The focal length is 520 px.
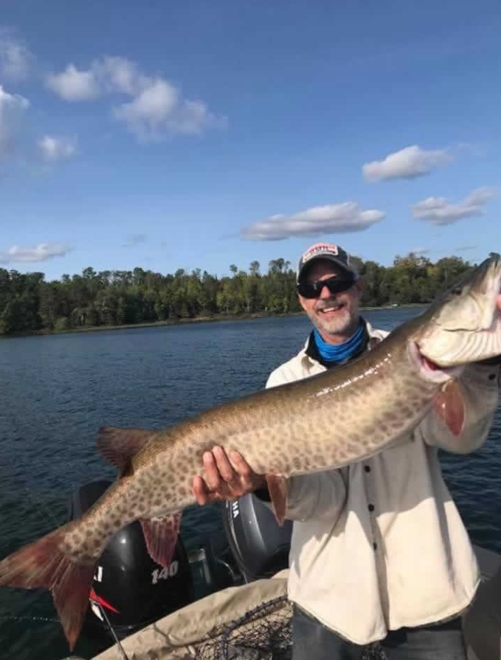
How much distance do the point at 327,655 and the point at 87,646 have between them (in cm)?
346

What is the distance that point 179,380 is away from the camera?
24.7 m

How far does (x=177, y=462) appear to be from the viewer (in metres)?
2.90

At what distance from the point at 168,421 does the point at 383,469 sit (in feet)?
47.9

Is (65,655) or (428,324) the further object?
(65,655)

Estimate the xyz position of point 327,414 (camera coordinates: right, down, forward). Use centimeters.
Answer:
(40, 44, 271)

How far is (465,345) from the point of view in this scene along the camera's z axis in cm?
244

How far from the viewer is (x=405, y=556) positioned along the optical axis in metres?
2.55

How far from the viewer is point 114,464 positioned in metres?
3.13

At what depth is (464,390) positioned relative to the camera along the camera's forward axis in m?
2.53

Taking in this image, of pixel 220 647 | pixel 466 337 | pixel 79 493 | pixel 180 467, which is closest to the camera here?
pixel 466 337

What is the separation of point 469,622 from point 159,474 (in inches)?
98.9

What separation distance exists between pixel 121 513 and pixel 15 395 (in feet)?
77.9

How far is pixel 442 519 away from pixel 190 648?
2210 millimetres

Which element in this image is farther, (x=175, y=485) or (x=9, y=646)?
(x=9, y=646)

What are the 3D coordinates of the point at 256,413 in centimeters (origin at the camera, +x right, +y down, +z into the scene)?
(3, 46, 282)

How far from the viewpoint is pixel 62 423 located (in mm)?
17464

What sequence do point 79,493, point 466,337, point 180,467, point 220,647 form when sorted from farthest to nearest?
point 79,493
point 220,647
point 180,467
point 466,337

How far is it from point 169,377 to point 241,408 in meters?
23.5

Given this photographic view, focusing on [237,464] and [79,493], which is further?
[79,493]

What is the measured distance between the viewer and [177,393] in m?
21.2

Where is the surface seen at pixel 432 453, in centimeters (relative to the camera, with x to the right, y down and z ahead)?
(96, 65, 273)

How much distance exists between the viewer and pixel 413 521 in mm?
2554
